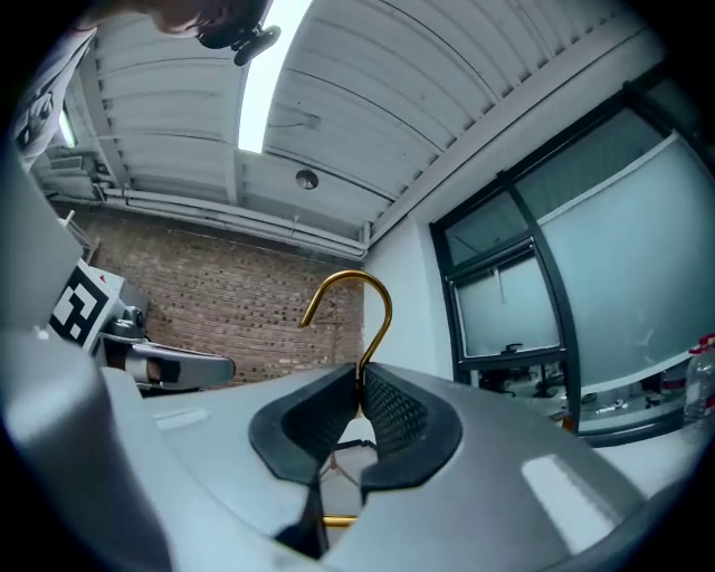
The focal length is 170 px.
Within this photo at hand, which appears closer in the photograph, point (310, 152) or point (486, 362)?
point (486, 362)

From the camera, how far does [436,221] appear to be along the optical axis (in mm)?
1771

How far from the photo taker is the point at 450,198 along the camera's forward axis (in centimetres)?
145.5

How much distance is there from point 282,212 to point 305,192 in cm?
45.5

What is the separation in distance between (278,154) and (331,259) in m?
1.393

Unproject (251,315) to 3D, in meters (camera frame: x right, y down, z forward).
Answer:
(-1.161, 0.363, 1.542)

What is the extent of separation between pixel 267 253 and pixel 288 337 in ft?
3.377

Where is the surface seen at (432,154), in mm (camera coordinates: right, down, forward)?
(658, -1194, 1294)

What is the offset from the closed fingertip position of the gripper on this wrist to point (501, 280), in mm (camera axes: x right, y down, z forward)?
(1111, -52, 1013)

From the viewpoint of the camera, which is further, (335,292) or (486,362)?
(335,292)

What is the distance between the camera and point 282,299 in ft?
5.771

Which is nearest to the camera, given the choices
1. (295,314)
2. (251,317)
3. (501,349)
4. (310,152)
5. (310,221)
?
(501,349)

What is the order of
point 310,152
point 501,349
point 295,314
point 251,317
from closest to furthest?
point 501,349, point 310,152, point 251,317, point 295,314

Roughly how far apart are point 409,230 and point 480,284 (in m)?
0.904

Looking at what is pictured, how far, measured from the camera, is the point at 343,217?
2.103m

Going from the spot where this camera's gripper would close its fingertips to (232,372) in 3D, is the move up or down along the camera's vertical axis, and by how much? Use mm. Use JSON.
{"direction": "down", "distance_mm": 45}

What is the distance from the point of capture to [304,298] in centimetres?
189.4

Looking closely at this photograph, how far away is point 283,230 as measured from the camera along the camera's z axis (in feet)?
5.732

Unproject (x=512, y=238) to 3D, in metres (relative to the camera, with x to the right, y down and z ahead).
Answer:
(1.131, -0.322, 1.002)

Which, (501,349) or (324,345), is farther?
(324,345)

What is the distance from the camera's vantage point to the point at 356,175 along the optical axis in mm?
1547

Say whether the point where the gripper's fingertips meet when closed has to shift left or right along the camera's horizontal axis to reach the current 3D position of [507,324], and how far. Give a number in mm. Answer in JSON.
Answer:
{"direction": "right", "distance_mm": 1096}

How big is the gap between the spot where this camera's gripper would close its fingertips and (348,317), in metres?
2.035

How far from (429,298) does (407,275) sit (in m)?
0.373

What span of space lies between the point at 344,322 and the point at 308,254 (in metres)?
0.996

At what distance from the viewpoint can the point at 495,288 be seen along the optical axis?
115.2cm

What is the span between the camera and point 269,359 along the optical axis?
4.878 feet
